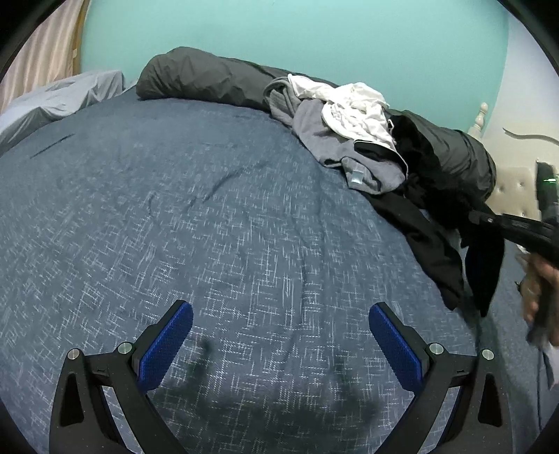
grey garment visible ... True.
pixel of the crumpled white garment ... (353, 108)
